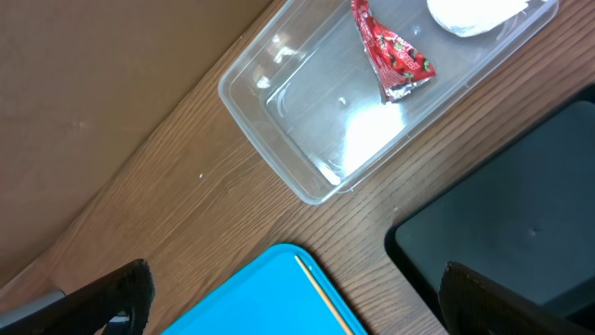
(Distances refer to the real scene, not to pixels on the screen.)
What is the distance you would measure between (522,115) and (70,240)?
2.532ft

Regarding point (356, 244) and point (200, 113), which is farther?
point (200, 113)

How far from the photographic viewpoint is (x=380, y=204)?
15.38 inches

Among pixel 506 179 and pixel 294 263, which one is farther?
pixel 294 263

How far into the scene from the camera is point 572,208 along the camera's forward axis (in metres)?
0.32

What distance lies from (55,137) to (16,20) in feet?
0.55

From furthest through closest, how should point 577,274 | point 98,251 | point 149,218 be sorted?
point 98,251 → point 149,218 → point 577,274

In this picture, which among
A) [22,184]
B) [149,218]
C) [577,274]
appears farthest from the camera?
[149,218]

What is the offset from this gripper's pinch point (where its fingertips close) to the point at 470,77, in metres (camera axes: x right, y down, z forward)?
(0.181, -0.126, 0.212)

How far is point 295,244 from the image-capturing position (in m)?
0.43

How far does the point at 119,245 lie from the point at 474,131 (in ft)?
1.95

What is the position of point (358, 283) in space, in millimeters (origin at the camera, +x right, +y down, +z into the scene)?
(84, 154, 397)

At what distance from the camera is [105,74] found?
364mm

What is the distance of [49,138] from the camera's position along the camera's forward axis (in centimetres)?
38.6

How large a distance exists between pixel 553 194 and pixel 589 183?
0.108ft

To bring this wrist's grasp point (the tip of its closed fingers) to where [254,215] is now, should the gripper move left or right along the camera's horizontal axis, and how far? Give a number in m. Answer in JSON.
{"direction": "left", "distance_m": 0.060}

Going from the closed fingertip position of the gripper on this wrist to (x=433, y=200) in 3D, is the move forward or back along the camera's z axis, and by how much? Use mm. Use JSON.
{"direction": "forward", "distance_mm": 272}

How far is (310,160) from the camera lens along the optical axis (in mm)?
421

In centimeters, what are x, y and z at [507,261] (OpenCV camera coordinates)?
(24.2, 10.8, 34.0)

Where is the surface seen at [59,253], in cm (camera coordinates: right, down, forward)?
(-47.4, 17.5, 60.0)

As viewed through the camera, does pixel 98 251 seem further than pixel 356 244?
Yes

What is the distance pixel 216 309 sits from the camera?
47.0cm

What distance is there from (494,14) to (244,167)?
0.36 metres

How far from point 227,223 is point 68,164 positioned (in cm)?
25.3

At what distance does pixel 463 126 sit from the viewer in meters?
0.36

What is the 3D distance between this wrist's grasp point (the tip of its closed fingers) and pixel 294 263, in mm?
347

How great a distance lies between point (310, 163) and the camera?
420 mm
